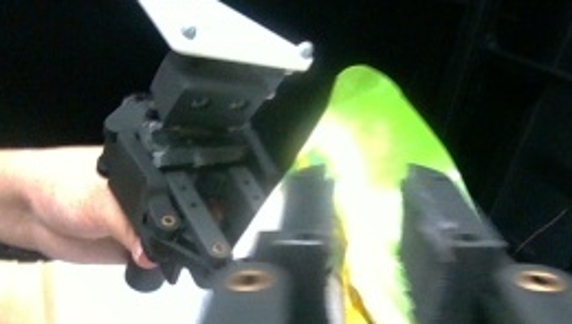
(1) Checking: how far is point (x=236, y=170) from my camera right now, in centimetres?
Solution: 22.6 cm
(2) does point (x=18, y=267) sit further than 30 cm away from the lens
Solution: Yes
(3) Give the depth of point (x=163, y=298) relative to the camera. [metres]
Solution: 0.497 m
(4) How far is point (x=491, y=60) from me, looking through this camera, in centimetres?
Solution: 146.4 cm
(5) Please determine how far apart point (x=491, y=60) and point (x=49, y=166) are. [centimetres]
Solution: 146.7 cm
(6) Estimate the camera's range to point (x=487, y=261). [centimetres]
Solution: 7.3 cm
